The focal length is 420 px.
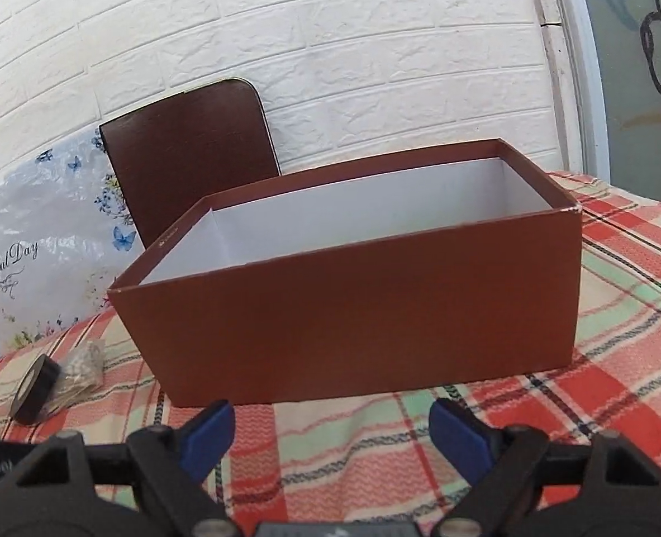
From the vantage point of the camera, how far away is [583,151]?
0.589 metres

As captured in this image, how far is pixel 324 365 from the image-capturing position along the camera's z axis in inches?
9.03

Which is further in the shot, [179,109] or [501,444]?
[179,109]

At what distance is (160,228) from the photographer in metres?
0.501

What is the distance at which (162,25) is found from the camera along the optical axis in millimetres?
438

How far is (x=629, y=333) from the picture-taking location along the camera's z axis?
0.696 ft

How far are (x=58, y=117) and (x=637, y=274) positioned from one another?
66.1cm

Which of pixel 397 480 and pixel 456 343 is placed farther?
pixel 456 343

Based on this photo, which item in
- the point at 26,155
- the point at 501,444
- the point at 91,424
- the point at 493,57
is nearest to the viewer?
the point at 501,444

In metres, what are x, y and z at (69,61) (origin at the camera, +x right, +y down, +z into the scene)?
(-0.344, -0.285, 0.422)

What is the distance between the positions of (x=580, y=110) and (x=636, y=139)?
0.162m

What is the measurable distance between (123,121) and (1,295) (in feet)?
1.025

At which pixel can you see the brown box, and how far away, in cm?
[360,327], 21.2 cm

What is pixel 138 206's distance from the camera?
48.7cm

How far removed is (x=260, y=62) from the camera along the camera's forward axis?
0.482 metres

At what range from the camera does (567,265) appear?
0.182 meters

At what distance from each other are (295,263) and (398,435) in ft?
0.334

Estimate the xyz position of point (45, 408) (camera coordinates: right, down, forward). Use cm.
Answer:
(-25.8, 11.8, 29.3)
